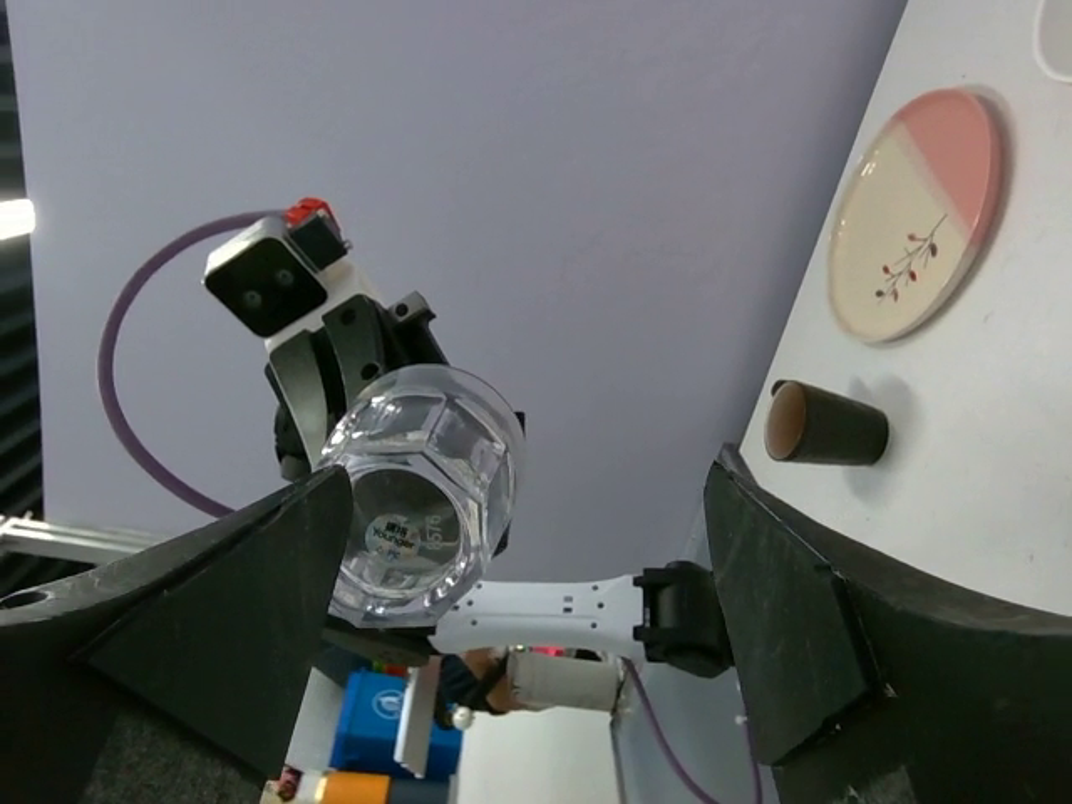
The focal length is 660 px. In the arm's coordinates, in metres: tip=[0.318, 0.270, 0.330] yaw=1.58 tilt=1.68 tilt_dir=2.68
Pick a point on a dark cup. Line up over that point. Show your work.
Dark cup: pixel (816, 426)
Spot straight below the gripper: right of the image
Error right in the image ~ -0.094 m
Error up in the image ~ 0.339 m
Image right, in the arm's axes = (cos(yaw), sin(yaw)) = (cos(1.58), sin(1.58)) = (-0.009, 1.000)
Image up, in the arm's axes = (-sin(yaw), cos(yaw)) = (-1.000, -0.009)
Move = error right * image right + error up * image up = -0.094 * (-0.009, 1.000) + 0.339 * (-1.000, -0.009) = (-0.338, -0.097) m
New position = tip + move = (0.318, 0.270) + (-0.338, -0.097) = (-0.020, 0.173) m
Distance to move = sqrt((-0.338)**2 + (-0.097)**2) = 0.352 m
Lined up to begin with (within 0.02 m)? 0.352 >= 0.02, so no
